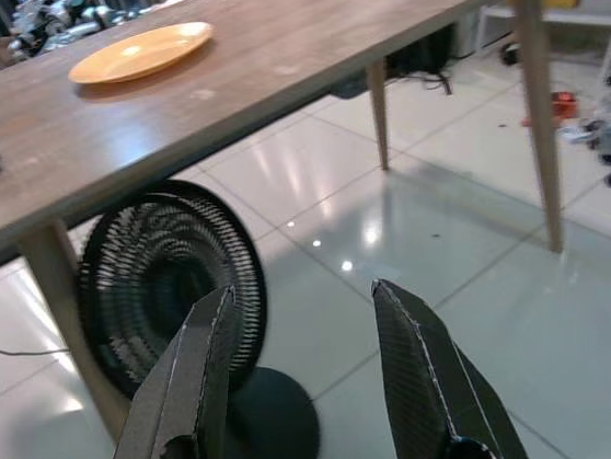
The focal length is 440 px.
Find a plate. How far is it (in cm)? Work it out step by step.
Pixel: (140, 55)
Endpoints: (71, 79), (211, 30)
Size in pixels = √((211 − 71)² + (79 − 30)²) = 148 px
Real size ≈ 20.9 cm
Depth = focal length × real size / size in pixels = 440 × 20.9 / 148 = 62.1 cm
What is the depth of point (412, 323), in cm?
8.5
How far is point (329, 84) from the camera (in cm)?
44.4
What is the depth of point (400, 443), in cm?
8.5
